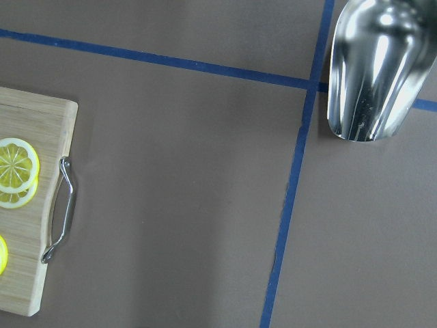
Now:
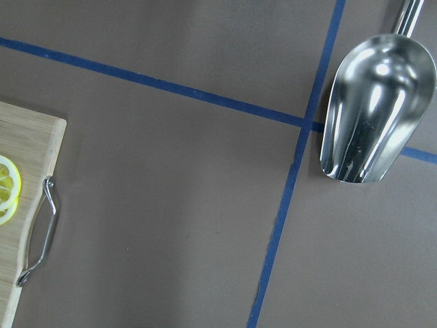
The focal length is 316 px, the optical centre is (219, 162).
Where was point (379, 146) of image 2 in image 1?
[390, 101]
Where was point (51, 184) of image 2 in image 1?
[67, 164]
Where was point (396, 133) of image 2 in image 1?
[406, 85]
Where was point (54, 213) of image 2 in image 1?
[71, 192]
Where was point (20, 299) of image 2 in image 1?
[47, 275]
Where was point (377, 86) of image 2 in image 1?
[382, 37]
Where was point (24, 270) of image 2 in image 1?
[48, 247]
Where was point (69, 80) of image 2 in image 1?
[78, 64]
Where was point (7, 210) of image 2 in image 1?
[28, 189]
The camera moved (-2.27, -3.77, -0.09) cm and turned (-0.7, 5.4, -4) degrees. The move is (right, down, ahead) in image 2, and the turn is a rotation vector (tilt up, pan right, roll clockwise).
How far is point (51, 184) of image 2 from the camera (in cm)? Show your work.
Match in image 1: (67, 164)
Lens distortion: small
Corrected for the turn = (67, 164) rotated by (0.7, -5.4, 4) degrees = (29, 148)
Shift in y = 148 - 184 = -36 px
Pixels from centre = 148 - 162 = -14 px
Depth = (focal length * move down - pixels from centre * move ahead) / shift = (316 * (-3.77) - (-14) * (-0.09)) / (-36) = (-1191.32 - 1.26) / (-36) = -1192.58 / (-36) = 33.1 cm
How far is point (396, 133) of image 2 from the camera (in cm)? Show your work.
Match in image 1: (406, 85)
Lens distortion: small
Corrected for the turn = (406, 85) rotated by (0.7, -5.4, 4) degrees = (373, 96)
Shift in y = 96 - 133 = -37 px
Pixels from centre = 96 - 162 = -66 px
Depth = (focal length * move down - pixels from centre * move ahead) / shift = (316 * (-3.77) - (-66) * (-0.09)) / (-37) = (-1191.32 - 5.94) / (-37) = -1197.26 / (-37) = 32.4 cm
